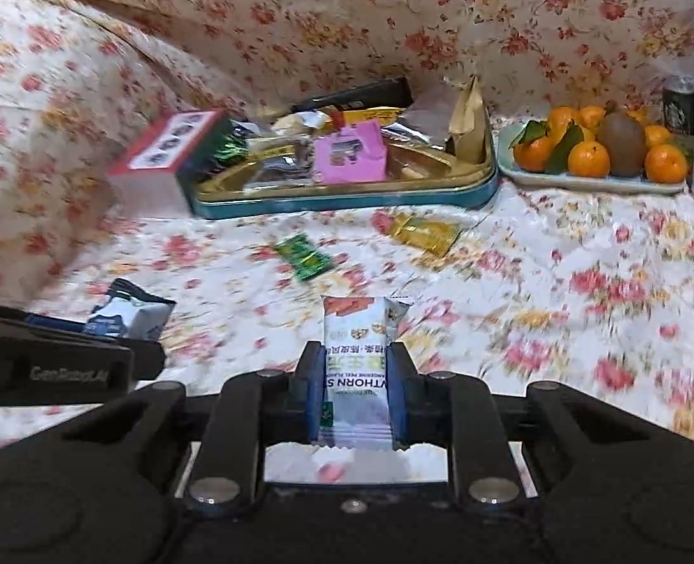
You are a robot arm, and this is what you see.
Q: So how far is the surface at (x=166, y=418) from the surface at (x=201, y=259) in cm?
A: 35.6 cm
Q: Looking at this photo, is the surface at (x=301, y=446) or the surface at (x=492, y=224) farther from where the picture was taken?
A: the surface at (x=492, y=224)
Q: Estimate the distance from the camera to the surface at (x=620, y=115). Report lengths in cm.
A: 37.0 cm
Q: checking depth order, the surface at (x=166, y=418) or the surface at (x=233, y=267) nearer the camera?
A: the surface at (x=166, y=418)
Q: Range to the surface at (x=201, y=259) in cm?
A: 41.7 cm
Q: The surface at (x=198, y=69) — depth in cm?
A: 53.8 cm
